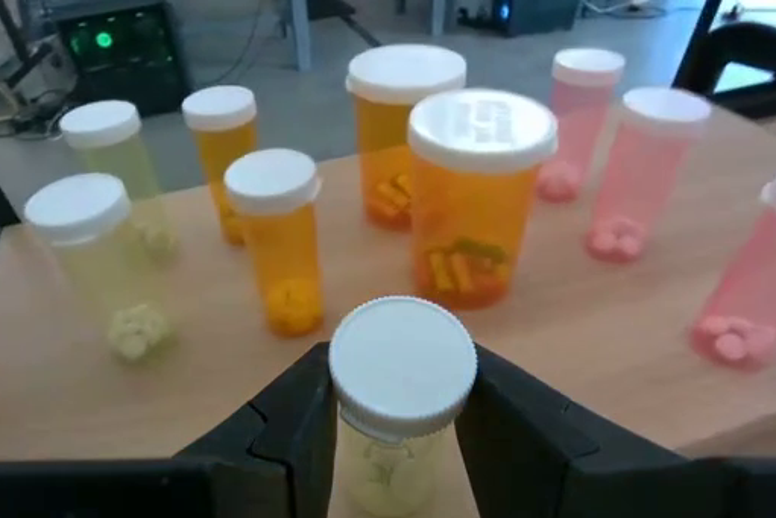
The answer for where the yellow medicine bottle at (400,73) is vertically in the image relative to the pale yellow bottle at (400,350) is up.
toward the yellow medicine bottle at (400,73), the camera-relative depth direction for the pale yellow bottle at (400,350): farther
